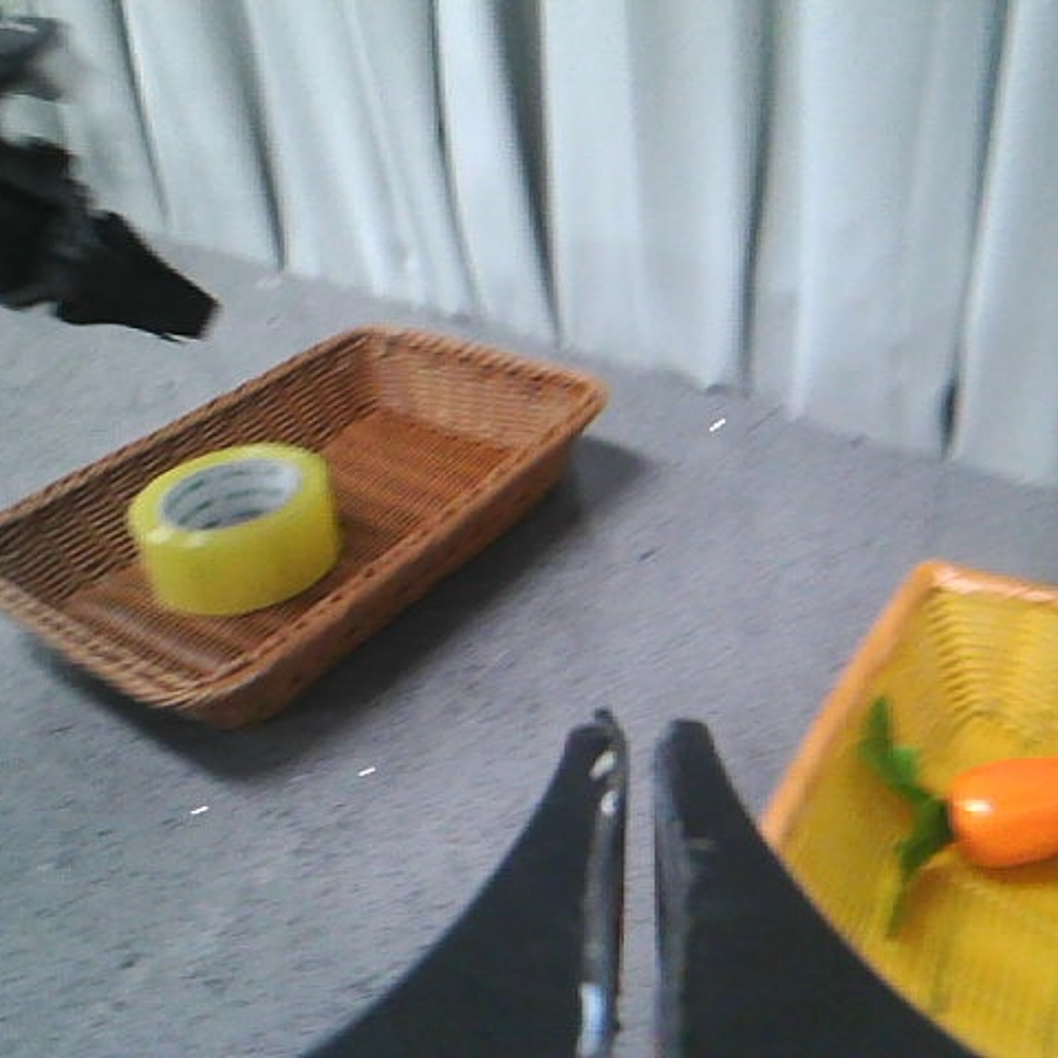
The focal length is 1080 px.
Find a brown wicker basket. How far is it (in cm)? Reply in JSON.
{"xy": [446, 441], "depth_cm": 75.5}
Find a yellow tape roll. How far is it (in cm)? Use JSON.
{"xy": [234, 532], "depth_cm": 59.4}
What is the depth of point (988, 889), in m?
0.443
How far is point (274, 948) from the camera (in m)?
0.450
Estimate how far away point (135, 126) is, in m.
1.084
